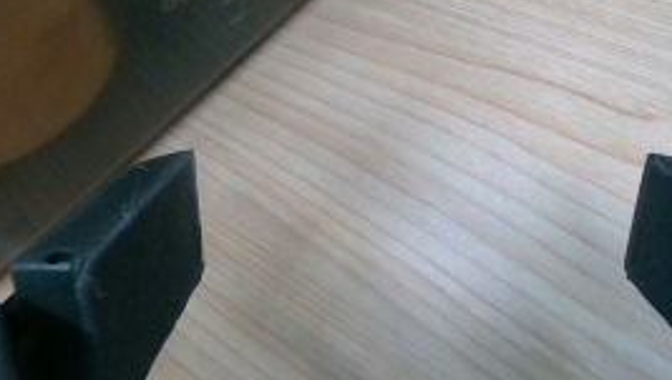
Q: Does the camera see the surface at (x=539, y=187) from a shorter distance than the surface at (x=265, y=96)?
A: yes
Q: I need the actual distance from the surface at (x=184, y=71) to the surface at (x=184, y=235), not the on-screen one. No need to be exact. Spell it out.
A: three inches
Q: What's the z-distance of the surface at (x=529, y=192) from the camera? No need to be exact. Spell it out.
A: five inches
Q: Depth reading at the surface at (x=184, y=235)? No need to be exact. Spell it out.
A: four inches
